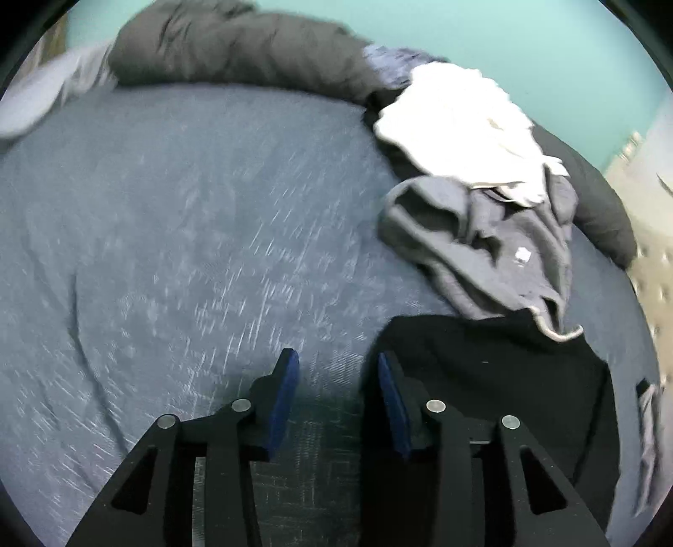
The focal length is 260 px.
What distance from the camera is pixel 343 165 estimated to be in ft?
0.875

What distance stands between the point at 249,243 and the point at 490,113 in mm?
454

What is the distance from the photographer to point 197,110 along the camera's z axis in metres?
0.277

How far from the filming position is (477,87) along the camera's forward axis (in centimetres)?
35.4

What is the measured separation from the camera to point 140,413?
0.312ft

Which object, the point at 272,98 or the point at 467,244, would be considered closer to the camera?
the point at 467,244

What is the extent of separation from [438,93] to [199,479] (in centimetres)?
55.2

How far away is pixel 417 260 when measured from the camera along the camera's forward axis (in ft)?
0.678

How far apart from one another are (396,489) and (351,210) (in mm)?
215

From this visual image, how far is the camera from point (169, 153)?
209 millimetres

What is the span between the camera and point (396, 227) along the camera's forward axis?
209 millimetres

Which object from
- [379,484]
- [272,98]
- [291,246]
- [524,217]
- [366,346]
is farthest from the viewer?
[272,98]

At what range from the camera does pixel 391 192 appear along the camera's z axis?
0.194m

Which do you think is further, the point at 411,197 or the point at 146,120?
the point at 146,120

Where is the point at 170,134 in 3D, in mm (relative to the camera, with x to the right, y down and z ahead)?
(-208, -191, 231)

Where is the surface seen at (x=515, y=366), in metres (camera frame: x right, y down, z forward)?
(0.146, 0.065, 0.169)

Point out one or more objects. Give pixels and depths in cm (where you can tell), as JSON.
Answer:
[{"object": "dark grey duvet roll", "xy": [236, 55]}, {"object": "bedspread", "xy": [168, 253], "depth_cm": 15.1}]

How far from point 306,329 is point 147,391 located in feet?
0.335
